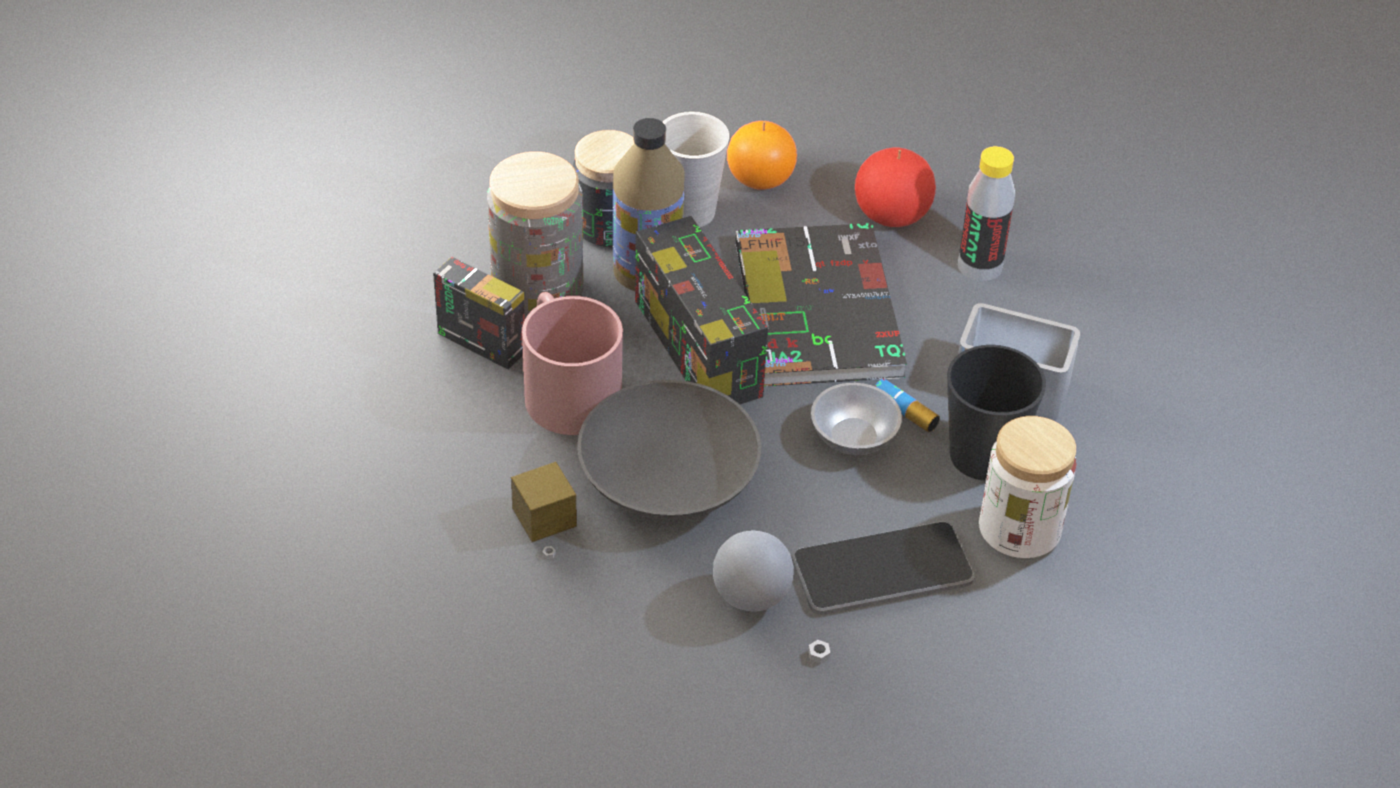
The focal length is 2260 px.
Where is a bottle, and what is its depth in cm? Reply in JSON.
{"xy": [988, 216], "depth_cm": 210.7}
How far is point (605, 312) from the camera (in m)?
2.003
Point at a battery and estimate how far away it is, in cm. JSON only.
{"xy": [911, 407], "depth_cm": 202.2}
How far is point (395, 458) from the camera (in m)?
1.984
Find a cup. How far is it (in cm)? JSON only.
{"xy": [698, 160], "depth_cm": 213.3}
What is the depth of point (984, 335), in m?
2.072
